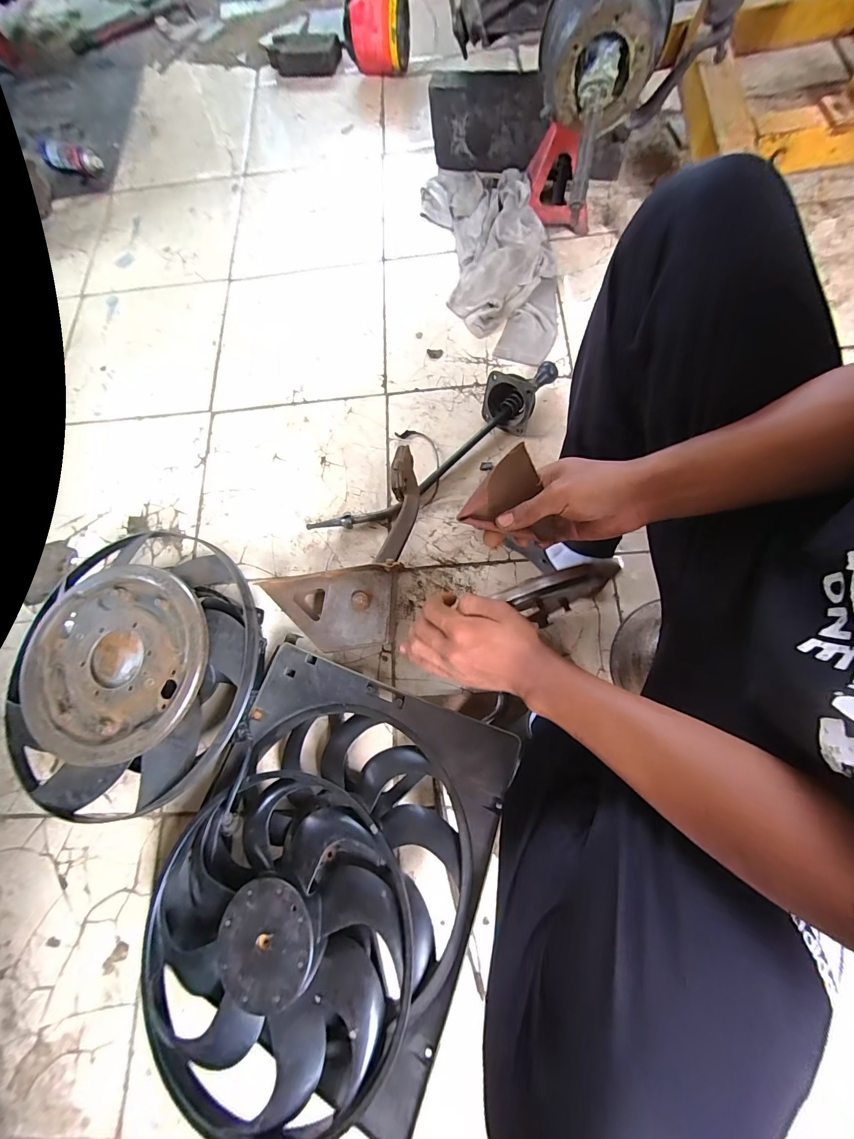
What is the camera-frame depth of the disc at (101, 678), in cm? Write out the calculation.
Opposite edges: (111, 566), (110, 766)
True span parallel to the image plane: about 30.6 cm
Span in the image = sqrt((111 - 110)^2 + (766 - 566)^2) = 200 px
Focal length: about 390 px
Depth = focal length * true span / span in the image = 390 * 30.6 / 200 = 59.7 cm
